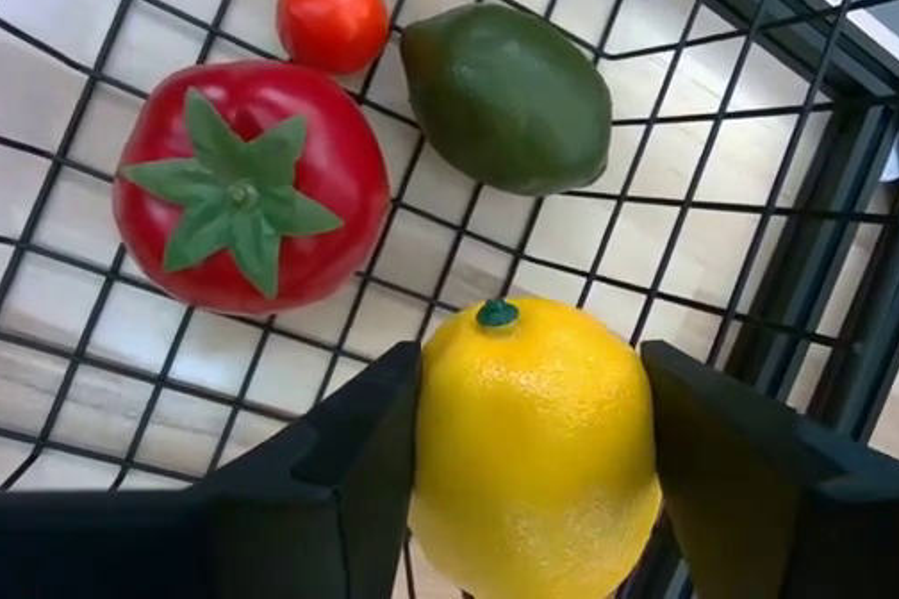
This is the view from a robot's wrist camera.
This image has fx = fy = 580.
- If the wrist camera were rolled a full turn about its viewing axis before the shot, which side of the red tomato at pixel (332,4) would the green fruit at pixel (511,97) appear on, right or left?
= right
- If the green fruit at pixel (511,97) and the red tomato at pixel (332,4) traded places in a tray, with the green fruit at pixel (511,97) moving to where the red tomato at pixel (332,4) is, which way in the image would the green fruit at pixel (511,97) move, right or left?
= left
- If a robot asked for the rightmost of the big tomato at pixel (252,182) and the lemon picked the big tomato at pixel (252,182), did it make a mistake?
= yes
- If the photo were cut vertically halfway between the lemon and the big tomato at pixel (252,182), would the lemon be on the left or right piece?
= right
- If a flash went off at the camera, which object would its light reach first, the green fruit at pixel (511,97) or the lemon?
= the lemon
